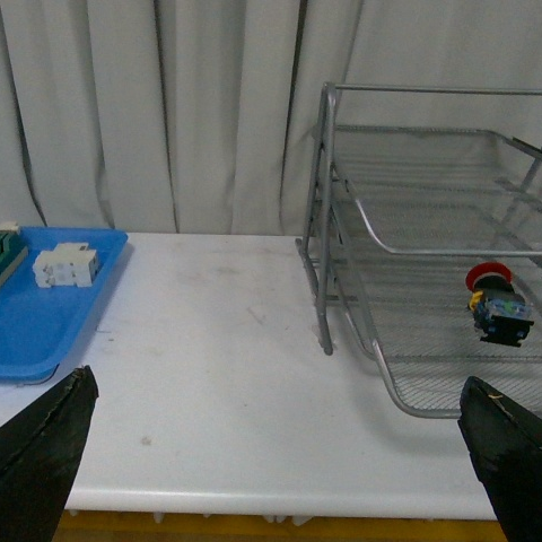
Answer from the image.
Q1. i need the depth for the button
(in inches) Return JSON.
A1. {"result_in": 14.5}

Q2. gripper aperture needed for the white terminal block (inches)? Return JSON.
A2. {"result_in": 3.2}

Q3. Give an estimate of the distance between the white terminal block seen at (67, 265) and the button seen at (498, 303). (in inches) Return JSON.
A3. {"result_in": 19.3}

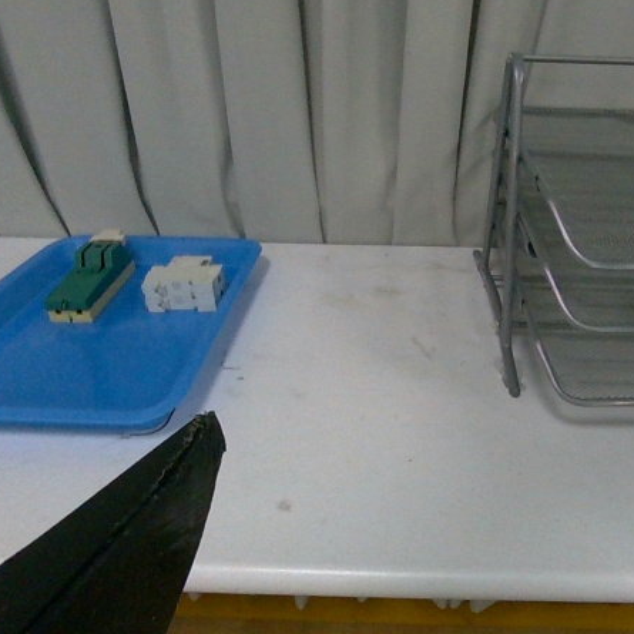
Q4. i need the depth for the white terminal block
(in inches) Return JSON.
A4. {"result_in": 23.4}

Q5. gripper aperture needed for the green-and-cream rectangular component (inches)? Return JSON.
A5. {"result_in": 2.2}

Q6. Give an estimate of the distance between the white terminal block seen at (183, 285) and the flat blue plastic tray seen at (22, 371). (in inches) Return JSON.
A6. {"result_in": 6.5}

